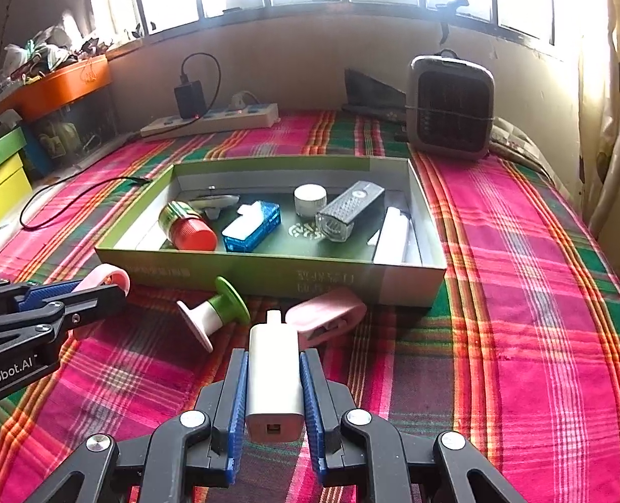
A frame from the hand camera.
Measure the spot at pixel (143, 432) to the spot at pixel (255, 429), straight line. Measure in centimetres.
8.3 cm

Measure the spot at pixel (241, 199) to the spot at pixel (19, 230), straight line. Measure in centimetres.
35.6 cm

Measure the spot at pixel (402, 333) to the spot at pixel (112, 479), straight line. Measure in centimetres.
16.2 cm

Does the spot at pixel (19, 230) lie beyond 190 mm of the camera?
yes

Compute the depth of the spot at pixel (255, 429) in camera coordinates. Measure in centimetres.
9.4 cm

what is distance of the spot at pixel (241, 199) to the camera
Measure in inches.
11.6 in

